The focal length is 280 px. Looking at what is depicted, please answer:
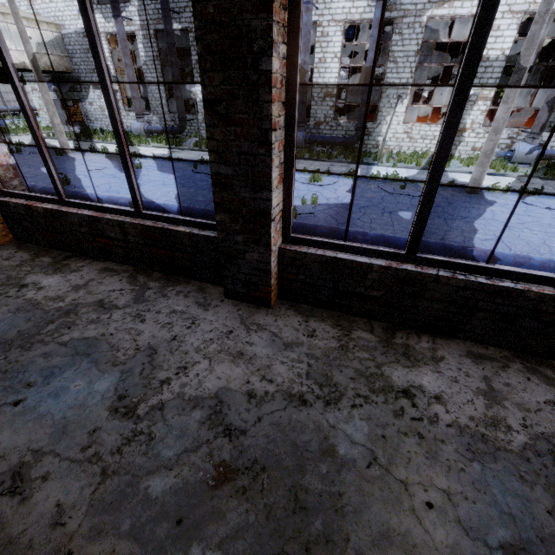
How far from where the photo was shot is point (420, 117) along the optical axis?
780 inches

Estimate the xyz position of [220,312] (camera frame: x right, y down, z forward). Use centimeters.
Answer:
(-64, 40, 312)

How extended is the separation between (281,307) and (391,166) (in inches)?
590

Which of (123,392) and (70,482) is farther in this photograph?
(123,392)

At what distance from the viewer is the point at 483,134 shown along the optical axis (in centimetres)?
1697

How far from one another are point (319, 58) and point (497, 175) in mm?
12687

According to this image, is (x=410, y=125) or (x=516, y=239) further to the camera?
(x=410, y=125)

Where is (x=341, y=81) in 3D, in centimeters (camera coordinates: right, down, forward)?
(1194, -3664, 5200)

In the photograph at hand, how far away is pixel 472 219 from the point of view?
8.90 metres

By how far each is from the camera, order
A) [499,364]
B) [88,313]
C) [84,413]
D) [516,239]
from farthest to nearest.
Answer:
[516,239] → [88,313] → [499,364] → [84,413]

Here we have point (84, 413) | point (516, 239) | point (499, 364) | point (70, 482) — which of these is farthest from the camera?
point (516, 239)

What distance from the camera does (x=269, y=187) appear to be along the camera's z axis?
2439mm

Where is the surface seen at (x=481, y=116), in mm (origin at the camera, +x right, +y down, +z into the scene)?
(12189, -9601, 16562)

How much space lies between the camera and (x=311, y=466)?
1.85 m

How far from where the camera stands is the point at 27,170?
13.3 metres

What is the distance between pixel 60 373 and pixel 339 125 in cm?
2116

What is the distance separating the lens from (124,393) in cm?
227

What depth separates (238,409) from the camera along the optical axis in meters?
2.17

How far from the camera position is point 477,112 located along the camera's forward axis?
54.2ft

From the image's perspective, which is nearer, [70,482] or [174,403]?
[70,482]

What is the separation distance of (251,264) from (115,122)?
209 centimetres

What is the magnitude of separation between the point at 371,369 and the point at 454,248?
3005mm

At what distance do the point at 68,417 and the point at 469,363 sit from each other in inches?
134
